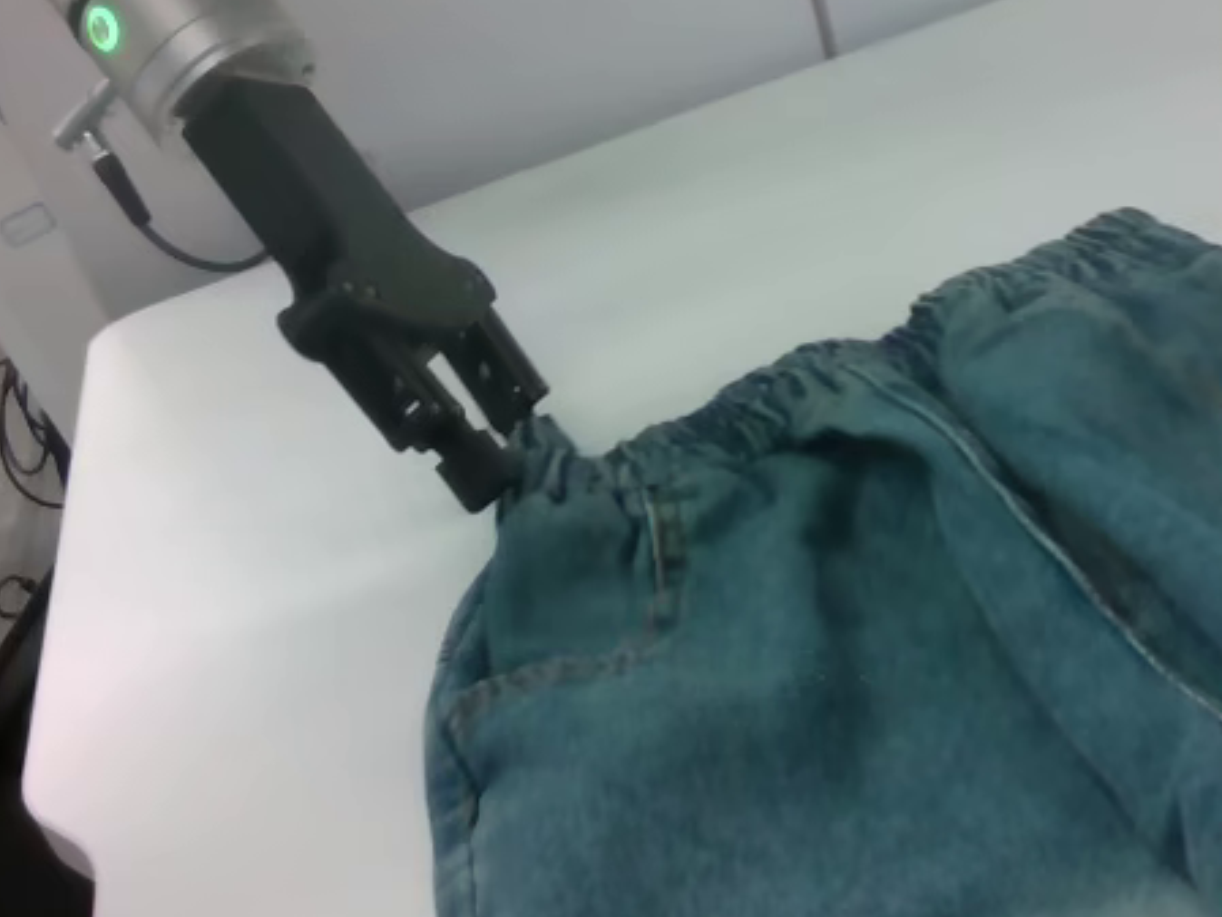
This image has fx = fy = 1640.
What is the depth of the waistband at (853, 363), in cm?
54.1
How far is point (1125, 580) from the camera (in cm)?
40.6
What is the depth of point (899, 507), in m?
0.47
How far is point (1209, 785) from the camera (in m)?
0.34
